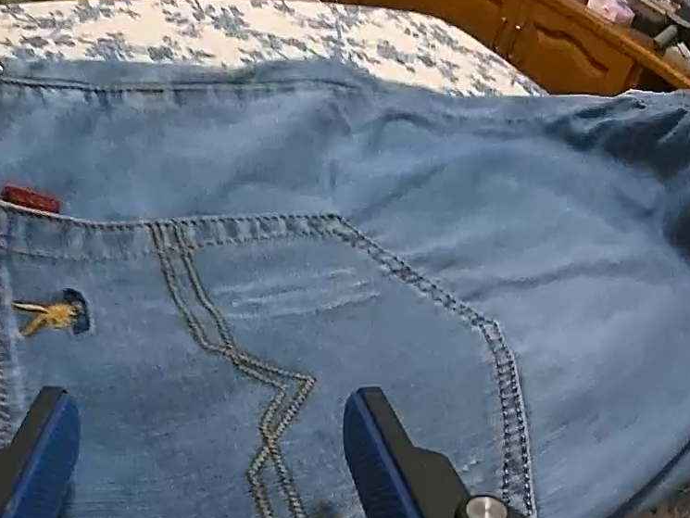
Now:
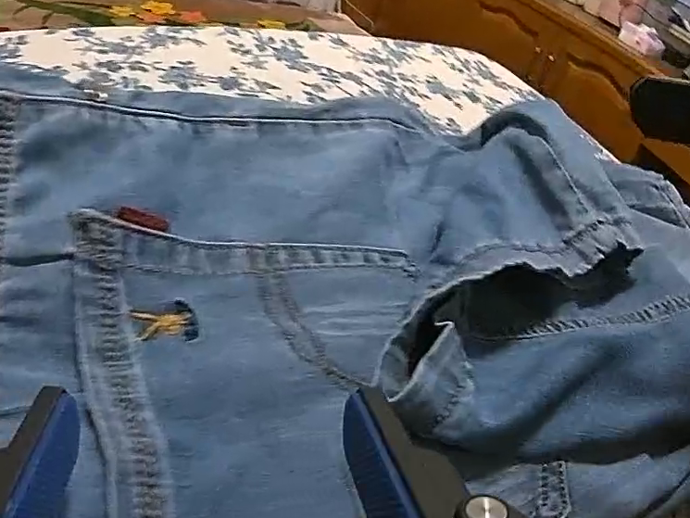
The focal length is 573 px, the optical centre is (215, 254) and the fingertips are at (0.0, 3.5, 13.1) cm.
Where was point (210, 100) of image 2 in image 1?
[120, 67]
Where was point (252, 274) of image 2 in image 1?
[155, 255]
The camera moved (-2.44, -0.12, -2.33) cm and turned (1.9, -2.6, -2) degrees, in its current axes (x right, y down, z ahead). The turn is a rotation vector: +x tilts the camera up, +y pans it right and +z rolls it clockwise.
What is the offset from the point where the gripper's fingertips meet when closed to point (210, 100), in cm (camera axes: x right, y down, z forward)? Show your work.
In image 1: (120, 67)
Lens distortion: small
With the camera's turn undone = (120, 67) rotated by (-1.9, 2.6, 2) degrees = (153, 86)
Parallax in x = 153 − 210 = -57 px
Pixels from centre = 153 − 215 = -62 px
Depth = (focal length × move right − pixels from centre × move ahead) / parallax = (573 × (-2.44) − (-62) × (-2.33)) / (-57) = (-1398.12 − 144.46) / (-57) = -1542.58 / (-57) = 27.1 cm
Right of the camera = (x − centre x) × depth / focal length = (210 − 215) × 27.1 / 573 = -0.2 cm
Down from the camera = (y − centre y) × depth / focal length = (100 − 254) × 27.1 / 573 = -7.3 cm
Offset = (right, down, depth) − fingertips = (-0.2, -7.3, 27.1) − (0.0, 3.5, 13.1) = (-0.2, -10.8, 14.0) cm
Between the fingers? no
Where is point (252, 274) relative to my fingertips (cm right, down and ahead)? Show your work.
In image 1: (155, 255)
Lens distortion: small
With the camera's turn undone = (155, 255) rotated by (-1.9, 2.6, 2) degrees = (181, 272)
Parallax in x = 181 − 252 = -71 px
Pixels from centre = 181 − 215 = -34 px
Depth = (focal length × move right − pixels from centre × move ahead) / parallax = (573 × (-2.44) − (-34) × (-2.33)) / (-71) = (-1398.12 − 79.22) / (-71) = -1477.34 / (-71) = 20.8 cm
Right of the camera = (x − centre x) × depth / focal length = (252 − 215) × 20.8 / 573 = 1.3 cm
Down from the camera = (y − centre y) × depth / focal length = (274 − 254) × 20.8 / 573 = 0.7 cm
Offset = (right, down, depth) − fingertips = (1.3, 0.7, 20.8) − (0.0, 3.5, 13.1) = (1.3, -2.8, 7.7) cm
Between the fingers? no
